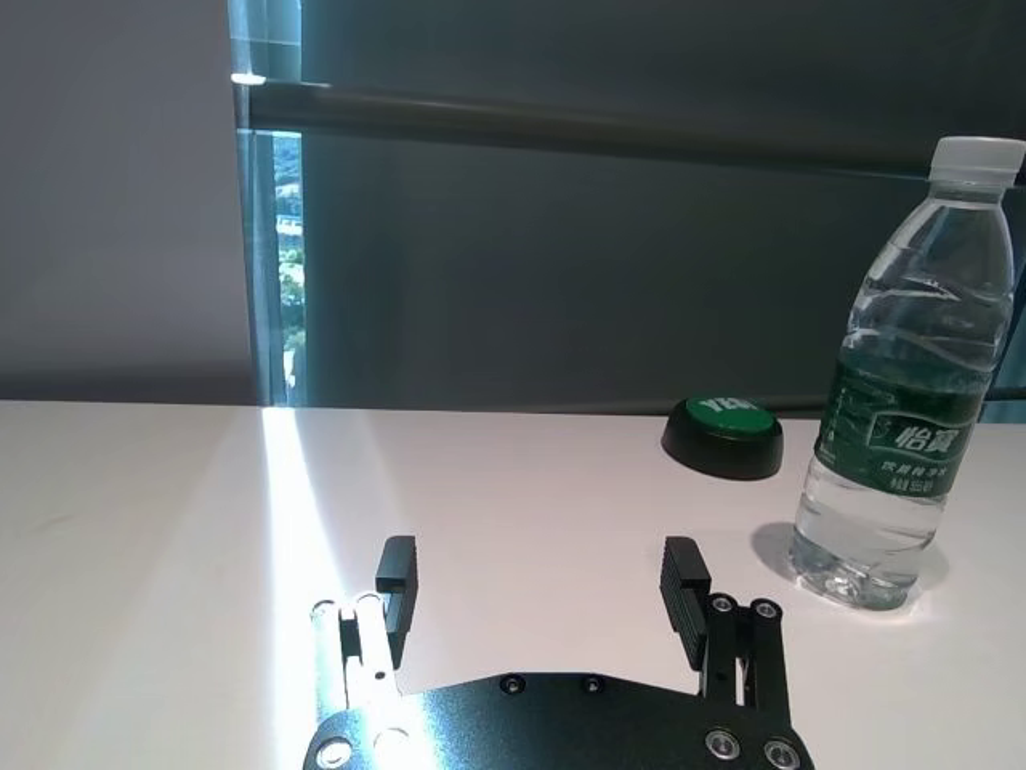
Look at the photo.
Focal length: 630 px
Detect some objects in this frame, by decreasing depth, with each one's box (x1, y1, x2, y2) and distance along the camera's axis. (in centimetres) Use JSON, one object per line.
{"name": "dark roller blind", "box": [301, 0, 1026, 411], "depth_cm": 95.1}
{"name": "green and black button", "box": [662, 396, 782, 480], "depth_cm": 43.6}
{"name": "clear plastic water bottle", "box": [790, 136, 1026, 610], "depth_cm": 26.9}

